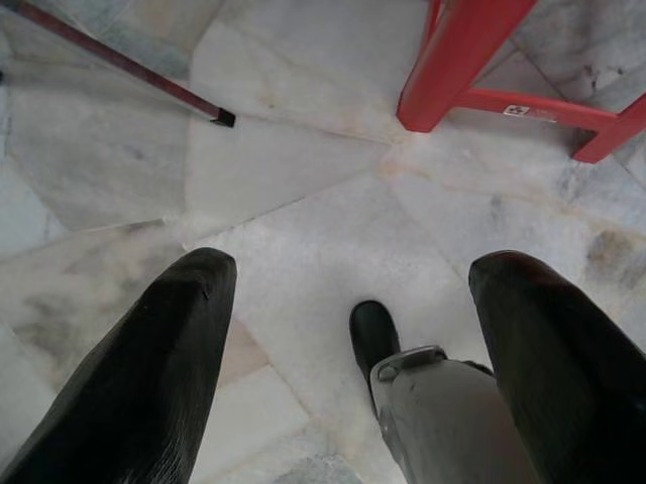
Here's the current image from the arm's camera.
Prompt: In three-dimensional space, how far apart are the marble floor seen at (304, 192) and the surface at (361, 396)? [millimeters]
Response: 335mm

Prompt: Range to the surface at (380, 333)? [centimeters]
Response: 61.6cm

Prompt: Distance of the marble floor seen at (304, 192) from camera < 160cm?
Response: Yes

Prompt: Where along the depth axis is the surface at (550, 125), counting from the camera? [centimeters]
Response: 66.8cm

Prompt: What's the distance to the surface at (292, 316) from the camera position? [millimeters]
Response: 651mm

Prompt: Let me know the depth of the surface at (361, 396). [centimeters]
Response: 63.8cm

